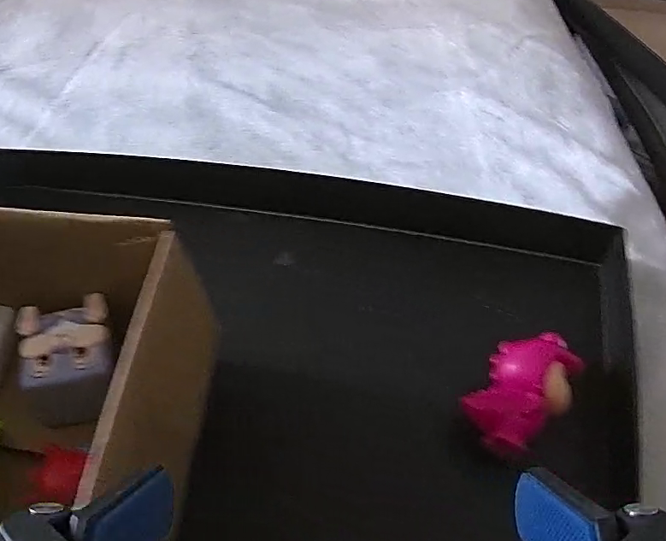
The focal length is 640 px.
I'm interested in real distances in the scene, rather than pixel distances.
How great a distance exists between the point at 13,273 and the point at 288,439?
15.1cm

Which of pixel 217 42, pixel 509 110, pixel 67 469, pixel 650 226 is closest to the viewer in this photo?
pixel 67 469

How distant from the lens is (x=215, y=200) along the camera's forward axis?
0.36 m

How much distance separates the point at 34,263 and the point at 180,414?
0.327 feet

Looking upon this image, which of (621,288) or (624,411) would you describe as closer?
(624,411)

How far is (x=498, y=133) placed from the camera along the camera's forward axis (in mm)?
417

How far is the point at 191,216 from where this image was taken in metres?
0.36

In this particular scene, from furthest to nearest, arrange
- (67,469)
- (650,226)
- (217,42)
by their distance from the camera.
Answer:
1. (217,42)
2. (650,226)
3. (67,469)

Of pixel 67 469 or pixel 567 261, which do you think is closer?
pixel 67 469

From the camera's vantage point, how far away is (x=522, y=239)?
344 mm

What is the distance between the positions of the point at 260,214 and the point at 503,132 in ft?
0.58

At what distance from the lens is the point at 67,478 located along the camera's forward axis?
24.1 centimetres

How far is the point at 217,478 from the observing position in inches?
10.67

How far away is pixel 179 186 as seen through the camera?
363mm

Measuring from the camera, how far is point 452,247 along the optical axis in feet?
1.15

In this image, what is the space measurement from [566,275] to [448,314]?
0.248ft

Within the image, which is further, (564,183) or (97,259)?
(564,183)

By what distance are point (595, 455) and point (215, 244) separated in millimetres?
229

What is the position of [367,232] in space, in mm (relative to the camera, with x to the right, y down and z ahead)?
(19, -22, 356)

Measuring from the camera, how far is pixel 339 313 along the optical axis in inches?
12.77

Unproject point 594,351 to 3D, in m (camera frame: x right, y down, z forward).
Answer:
(0.136, 0.041, 0.311)

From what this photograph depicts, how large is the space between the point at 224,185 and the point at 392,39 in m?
0.23

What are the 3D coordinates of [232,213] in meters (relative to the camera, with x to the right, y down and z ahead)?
(-0.058, -0.034, 0.366)
